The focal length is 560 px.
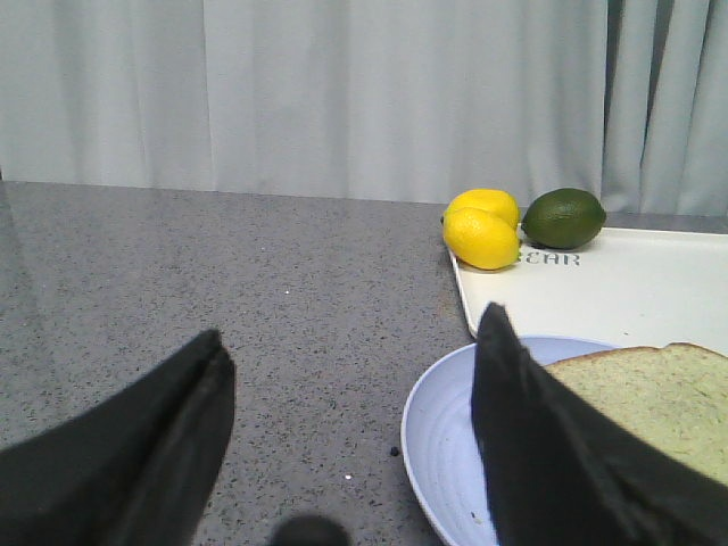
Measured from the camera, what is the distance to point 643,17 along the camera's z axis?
2.148ft

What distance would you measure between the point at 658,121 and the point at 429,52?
30.3 cm

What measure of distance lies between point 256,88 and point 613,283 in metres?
0.47

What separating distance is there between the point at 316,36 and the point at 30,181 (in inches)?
17.41

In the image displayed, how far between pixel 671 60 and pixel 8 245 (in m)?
0.78

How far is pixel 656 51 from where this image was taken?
685mm

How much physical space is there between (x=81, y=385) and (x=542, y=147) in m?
0.59

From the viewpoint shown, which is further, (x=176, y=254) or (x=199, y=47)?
(x=199, y=47)

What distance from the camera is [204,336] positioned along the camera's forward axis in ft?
0.34

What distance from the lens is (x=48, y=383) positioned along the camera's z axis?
1.258 feet

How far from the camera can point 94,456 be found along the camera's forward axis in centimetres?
6.9

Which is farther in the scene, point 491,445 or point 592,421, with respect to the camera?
point 491,445

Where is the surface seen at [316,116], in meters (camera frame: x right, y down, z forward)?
(-0.062, -0.169, 0.720)

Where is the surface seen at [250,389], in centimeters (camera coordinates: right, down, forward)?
(-7.9, 9.8, 38.6)

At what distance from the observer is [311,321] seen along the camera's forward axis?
0.47 meters

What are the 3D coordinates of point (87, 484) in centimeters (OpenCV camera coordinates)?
(-3.2, 2.7, 6.4)

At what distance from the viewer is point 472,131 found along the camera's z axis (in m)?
0.73

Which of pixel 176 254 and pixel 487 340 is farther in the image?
pixel 176 254

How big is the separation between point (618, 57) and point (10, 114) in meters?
0.77

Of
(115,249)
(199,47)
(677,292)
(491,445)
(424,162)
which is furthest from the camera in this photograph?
(424,162)

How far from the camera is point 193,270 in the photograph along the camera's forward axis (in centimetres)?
54.9

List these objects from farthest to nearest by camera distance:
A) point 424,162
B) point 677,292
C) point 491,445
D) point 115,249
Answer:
point 424,162, point 115,249, point 677,292, point 491,445

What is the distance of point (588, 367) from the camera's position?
1.121ft
